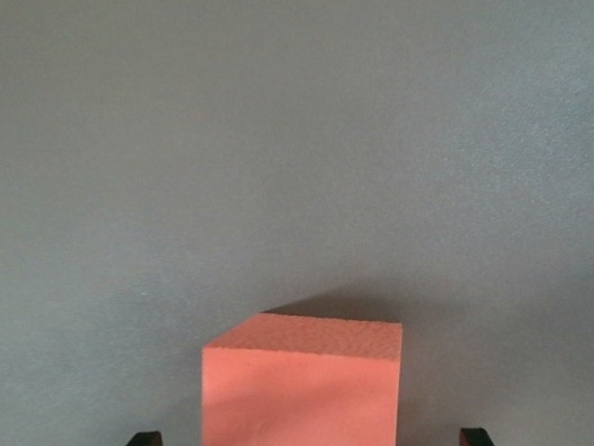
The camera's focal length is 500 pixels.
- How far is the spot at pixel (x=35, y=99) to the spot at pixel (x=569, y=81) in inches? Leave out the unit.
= 8.8
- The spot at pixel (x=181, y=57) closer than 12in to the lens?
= yes
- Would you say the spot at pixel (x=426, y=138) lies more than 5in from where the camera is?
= yes
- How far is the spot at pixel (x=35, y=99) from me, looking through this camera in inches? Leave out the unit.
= 9.2
